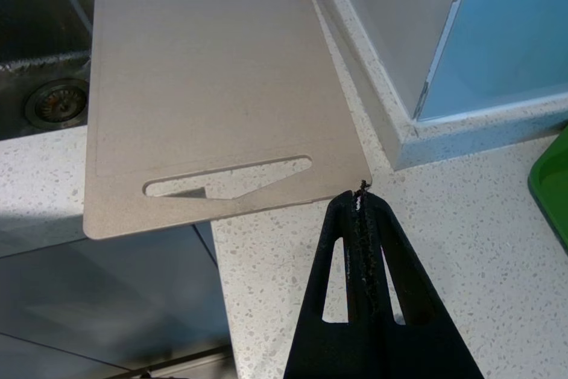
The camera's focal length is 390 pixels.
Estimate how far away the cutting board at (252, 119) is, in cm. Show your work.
Physical size ≈ 25.7 cm
Edges: (88, 119), (351, 119)
Size in the image = 351 − 88 = 263 px
Depth = focal length × physical size ÷ size in the image = 390 × 25.7 ÷ 263 = 38.1 cm
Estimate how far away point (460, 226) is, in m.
0.339
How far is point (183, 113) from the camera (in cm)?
38.3
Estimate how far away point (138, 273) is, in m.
0.501
